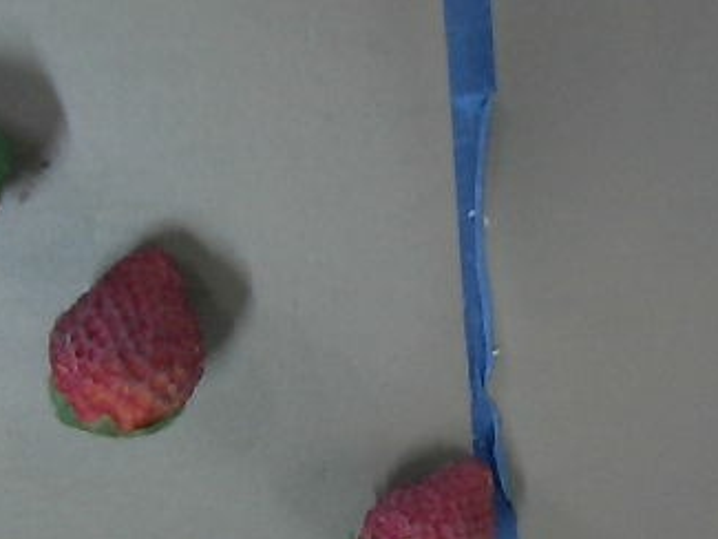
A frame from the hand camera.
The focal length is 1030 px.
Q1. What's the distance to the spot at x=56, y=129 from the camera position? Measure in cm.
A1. 22.1 centimetres.

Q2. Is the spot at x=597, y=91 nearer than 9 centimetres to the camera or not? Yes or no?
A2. No.

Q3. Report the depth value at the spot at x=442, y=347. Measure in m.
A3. 0.238 metres.

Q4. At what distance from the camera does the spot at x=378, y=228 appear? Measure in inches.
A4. 8.9 inches.

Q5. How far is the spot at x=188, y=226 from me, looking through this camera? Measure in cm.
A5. 22.9 centimetres.

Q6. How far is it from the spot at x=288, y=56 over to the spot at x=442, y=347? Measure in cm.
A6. 7.5 centimetres.

